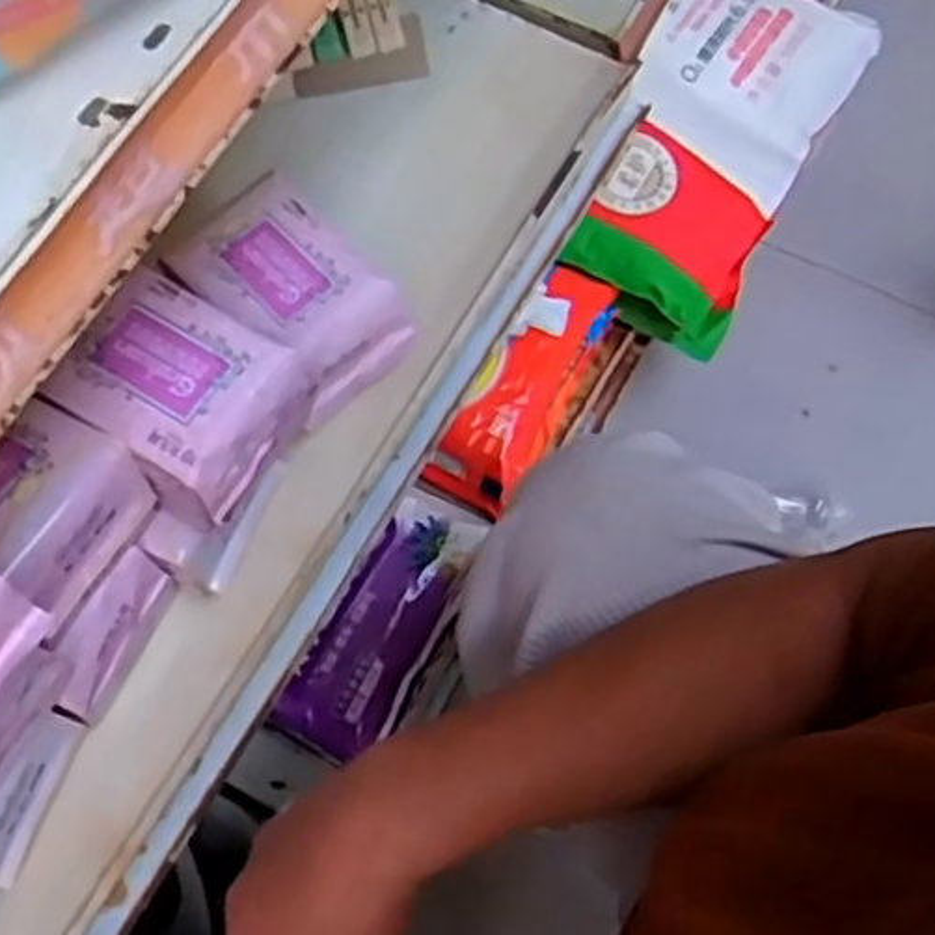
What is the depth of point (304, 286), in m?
0.560
